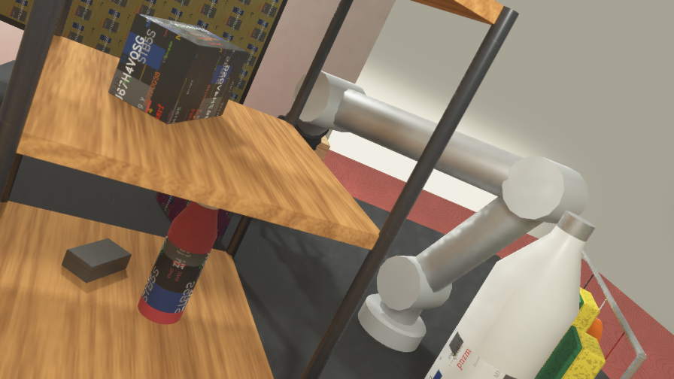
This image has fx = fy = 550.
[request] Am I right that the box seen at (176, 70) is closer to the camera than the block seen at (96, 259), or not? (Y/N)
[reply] Y
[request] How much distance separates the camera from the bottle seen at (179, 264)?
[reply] around 55.8 centimetres
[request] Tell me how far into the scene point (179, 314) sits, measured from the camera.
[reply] around 59.1 centimetres
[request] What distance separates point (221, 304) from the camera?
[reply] around 66.6 centimetres
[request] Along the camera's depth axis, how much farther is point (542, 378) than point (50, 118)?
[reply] around 29.4 centimetres
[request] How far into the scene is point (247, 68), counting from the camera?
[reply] around 110.6 centimetres
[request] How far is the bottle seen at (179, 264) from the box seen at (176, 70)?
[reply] around 19.8 centimetres
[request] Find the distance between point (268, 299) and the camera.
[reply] around 75.6 centimetres
